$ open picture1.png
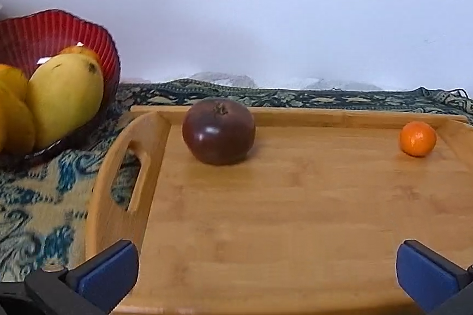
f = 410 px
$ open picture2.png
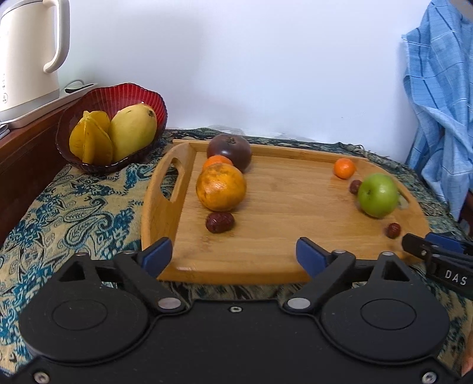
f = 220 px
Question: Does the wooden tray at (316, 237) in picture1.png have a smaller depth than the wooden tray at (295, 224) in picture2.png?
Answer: No.

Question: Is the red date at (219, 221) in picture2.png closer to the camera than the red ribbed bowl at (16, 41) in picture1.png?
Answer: Yes.

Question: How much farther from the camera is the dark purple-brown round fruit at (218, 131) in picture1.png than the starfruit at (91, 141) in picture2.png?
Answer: 8.0 cm.

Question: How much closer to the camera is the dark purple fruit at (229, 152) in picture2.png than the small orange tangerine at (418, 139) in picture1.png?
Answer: 8.5 cm.

